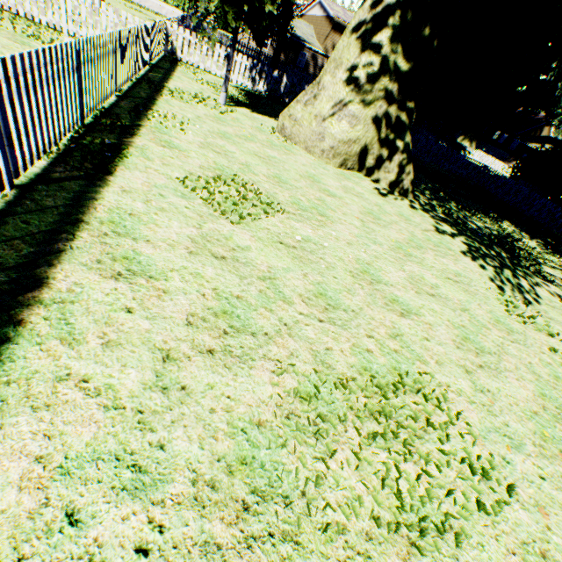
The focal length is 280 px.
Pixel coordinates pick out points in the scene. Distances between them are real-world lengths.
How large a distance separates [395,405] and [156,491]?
94.4 inches

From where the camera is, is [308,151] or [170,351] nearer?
[170,351]

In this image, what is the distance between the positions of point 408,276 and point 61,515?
5662mm

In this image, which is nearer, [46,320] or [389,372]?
[46,320]

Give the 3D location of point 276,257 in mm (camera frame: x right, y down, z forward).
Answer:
(-75, -361, 4363)

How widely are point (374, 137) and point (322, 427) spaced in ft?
31.1

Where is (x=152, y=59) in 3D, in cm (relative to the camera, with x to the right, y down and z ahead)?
(-504, -869, 1102)

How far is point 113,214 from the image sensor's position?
373 centimetres

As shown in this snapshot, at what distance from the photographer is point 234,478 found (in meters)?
2.07

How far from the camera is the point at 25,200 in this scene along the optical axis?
334 centimetres

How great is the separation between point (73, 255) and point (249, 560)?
10.2ft

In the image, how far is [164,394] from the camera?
2318 millimetres

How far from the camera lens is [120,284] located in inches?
116

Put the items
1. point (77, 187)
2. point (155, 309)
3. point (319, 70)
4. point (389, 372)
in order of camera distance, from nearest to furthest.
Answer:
point (155, 309)
point (389, 372)
point (77, 187)
point (319, 70)

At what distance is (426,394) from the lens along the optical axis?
339 centimetres

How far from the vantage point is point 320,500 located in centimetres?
217

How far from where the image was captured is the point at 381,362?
352 cm

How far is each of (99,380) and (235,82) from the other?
16514 millimetres

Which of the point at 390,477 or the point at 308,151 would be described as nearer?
the point at 390,477

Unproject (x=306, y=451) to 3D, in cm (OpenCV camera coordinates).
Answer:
(21, 146, 239)

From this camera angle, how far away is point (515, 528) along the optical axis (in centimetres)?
257

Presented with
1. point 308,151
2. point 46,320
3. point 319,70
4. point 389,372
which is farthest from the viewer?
point 319,70

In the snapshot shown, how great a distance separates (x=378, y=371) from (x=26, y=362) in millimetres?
3369
